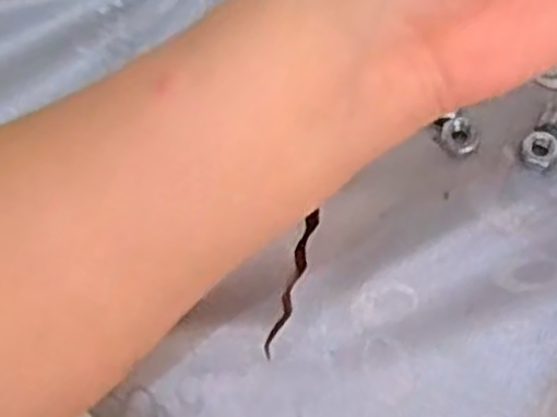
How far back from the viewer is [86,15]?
31.9 centimetres

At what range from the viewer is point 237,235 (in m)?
0.228

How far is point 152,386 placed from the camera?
0.269m

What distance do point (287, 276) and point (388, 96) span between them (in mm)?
86

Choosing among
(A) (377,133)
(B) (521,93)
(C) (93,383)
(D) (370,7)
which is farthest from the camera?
(B) (521,93)

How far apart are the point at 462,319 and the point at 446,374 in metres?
0.019

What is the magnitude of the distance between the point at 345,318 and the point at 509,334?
53 millimetres

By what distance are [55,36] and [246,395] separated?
0.149 meters

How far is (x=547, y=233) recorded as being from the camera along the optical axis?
0.277 m

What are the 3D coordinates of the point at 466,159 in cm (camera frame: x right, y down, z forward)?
(6.5, -1.7, 29.0)

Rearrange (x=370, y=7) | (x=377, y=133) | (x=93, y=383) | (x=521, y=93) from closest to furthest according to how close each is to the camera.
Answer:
(x=370, y=7), (x=377, y=133), (x=93, y=383), (x=521, y=93)

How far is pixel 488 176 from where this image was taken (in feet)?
0.943

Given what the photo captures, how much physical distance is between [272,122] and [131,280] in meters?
0.057

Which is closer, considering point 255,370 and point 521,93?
point 255,370

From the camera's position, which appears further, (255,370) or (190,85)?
(255,370)

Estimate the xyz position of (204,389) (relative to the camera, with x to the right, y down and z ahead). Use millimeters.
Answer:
(-23, 57, 266)

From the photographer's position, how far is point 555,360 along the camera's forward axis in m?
0.261

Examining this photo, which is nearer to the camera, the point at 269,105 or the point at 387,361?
the point at 269,105

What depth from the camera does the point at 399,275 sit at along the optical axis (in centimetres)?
27.5

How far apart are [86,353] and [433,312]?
107mm

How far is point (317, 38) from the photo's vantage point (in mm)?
202

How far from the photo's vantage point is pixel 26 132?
0.235m

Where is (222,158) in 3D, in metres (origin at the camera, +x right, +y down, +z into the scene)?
(-0.014, -0.012, 0.212)
